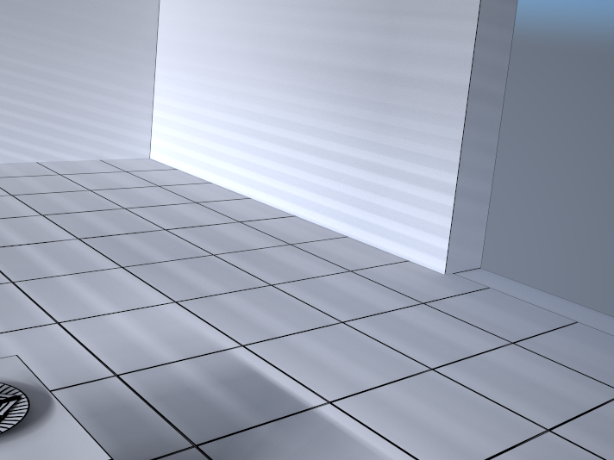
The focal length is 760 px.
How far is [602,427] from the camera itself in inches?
120

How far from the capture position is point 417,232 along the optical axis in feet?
16.2

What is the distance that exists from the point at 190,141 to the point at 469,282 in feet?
11.0

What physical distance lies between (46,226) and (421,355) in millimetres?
2730

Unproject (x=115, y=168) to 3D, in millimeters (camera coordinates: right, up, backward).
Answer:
(-1758, 571, -7027)

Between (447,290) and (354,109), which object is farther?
(354,109)

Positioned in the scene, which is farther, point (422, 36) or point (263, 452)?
point (422, 36)

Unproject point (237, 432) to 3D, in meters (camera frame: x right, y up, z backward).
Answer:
(-0.24, -0.71, -2.79)

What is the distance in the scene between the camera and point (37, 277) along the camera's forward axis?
13.5 ft

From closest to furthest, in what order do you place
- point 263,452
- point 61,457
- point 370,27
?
point 61,457, point 263,452, point 370,27

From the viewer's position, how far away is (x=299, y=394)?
309 cm

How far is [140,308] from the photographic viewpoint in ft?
12.5

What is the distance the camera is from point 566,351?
148 inches

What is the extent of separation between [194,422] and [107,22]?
16.9 feet

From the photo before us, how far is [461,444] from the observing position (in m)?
2.83

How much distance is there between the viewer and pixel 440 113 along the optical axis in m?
4.69

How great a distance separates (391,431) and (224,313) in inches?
49.5

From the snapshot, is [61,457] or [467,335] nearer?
[61,457]

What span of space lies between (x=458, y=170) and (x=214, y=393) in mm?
2268

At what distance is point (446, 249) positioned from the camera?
4.77 metres

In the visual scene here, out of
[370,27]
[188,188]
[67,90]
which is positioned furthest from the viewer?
[67,90]

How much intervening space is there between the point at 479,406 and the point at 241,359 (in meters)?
1.01

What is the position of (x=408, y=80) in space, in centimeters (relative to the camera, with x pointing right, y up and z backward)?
(66, 97, -487)
